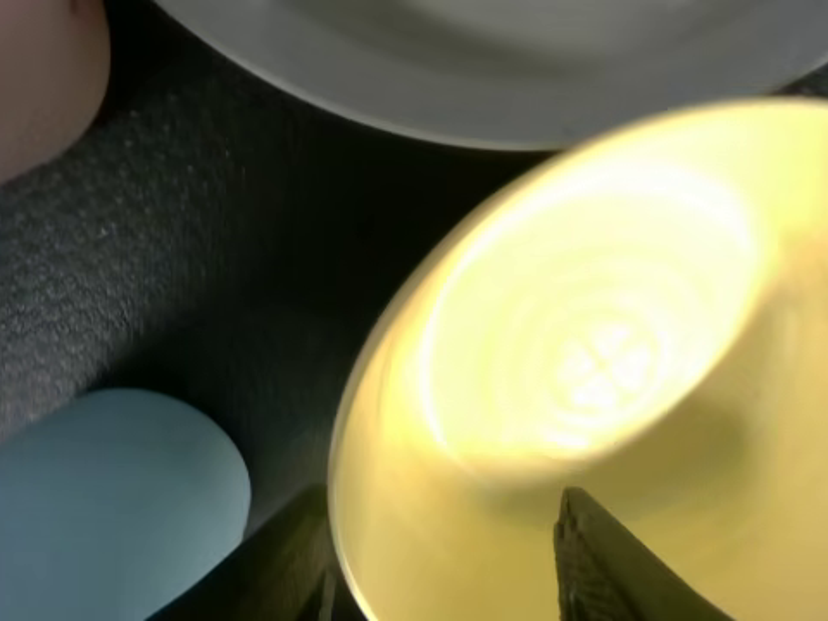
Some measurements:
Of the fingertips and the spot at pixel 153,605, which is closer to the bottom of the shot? The spot at pixel 153,605 is closer to the bottom edge than the fingertips.
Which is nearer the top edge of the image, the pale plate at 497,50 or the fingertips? The pale plate at 497,50 is closer to the top edge than the fingertips.
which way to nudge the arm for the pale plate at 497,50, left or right The answer is right.
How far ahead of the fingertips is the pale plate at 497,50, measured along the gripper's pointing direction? Approx. 5.4 cm.
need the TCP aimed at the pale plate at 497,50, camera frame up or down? Head up to aim at the pale plate at 497,50.
